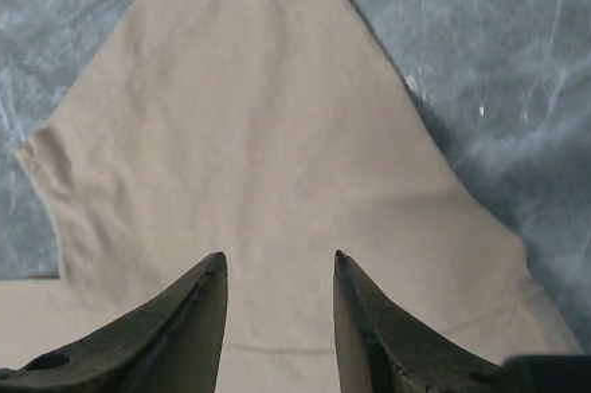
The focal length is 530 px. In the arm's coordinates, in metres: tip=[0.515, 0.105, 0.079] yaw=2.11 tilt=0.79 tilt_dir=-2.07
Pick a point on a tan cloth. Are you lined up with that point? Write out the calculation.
Tan cloth: at (239, 122)
Where the gripper would land if lowered straight down: (356, 219)
Gap right in the picture ≈ -0.050 m
Gap up in the picture ≈ 0.035 m
Picture right, in the arm's axes = (cos(yaw), sin(yaw)) = (cos(2.11), sin(2.11)) = (-0.513, 0.858)
Picture up, in the arm's axes = (-sin(yaw), cos(yaw)) = (-0.858, -0.513)
Move = gap right · picture right + gap up · picture up = -0.050 · (-0.513, 0.858) + 0.035 · (-0.858, -0.513) = (-0.004, -0.061) m
Target = tip + move = (0.515, 0.105) + (-0.004, -0.061) = (0.511, 0.044) m
Length of the move = √((-0.004)² + (-0.061)²) = 0.061 m
Lined up (within 0.02 m)? 0.061 ≥ 0.02, so no
